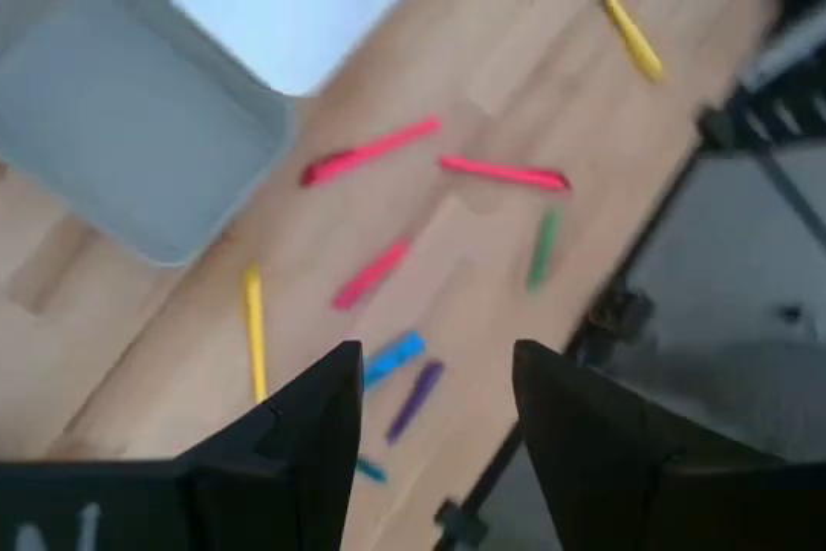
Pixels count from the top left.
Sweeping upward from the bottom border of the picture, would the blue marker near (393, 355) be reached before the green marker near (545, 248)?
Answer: yes
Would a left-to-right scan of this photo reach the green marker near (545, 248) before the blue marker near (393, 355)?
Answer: no
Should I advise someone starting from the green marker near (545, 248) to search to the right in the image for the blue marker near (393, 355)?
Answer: no
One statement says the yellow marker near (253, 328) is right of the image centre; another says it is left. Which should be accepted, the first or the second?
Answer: the second
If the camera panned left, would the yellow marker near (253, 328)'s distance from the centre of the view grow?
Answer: no
